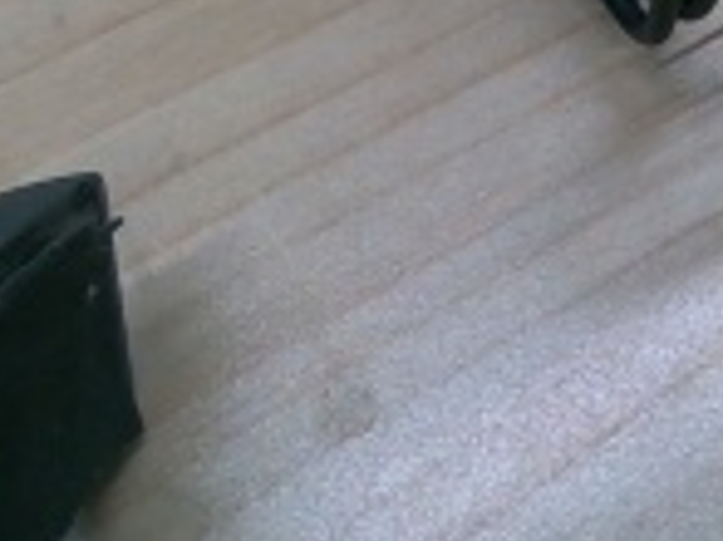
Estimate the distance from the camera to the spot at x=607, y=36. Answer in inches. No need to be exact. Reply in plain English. In this image, the depth of the spot at x=607, y=36 is roughly 4 inches.
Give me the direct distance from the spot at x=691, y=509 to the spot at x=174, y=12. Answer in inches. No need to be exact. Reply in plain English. Going straight from the spot at x=691, y=509 to the spot at x=174, y=12 covers 3 inches.
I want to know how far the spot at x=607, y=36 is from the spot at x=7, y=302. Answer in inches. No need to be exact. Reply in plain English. The actual distance between the spot at x=607, y=36 and the spot at x=7, y=302 is close to 3 inches.
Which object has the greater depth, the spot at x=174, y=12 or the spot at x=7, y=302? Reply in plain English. Between the spot at x=7, y=302 and the spot at x=174, y=12, the one that lies farther from the camera is the spot at x=174, y=12.
